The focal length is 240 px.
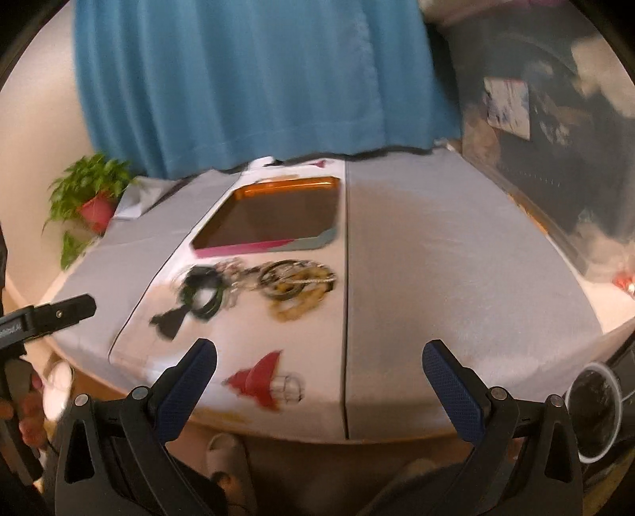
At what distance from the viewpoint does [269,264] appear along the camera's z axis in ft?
1.083

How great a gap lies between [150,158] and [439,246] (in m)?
0.924

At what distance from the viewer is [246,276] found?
319 mm

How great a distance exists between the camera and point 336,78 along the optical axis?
47.5 centimetres

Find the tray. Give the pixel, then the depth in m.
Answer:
(274, 218), 0.434 m

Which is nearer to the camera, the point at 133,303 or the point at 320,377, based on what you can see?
the point at 320,377

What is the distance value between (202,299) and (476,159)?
704 millimetres

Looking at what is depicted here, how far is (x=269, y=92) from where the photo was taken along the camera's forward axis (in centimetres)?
51.9

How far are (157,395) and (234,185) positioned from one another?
659 millimetres

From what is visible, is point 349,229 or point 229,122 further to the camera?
point 229,122

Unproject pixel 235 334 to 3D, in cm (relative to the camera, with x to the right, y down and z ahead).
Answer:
(-9.0, 7.1, 24.9)

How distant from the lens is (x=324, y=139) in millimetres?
614

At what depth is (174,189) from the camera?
0.755 m

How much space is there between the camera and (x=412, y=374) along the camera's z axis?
0.606 feet

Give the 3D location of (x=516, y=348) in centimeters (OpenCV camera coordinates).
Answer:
(19.4, 7.8, 17.1)

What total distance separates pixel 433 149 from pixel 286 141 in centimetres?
45.3

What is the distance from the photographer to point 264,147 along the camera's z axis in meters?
0.702

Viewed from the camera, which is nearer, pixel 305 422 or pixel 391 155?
pixel 305 422
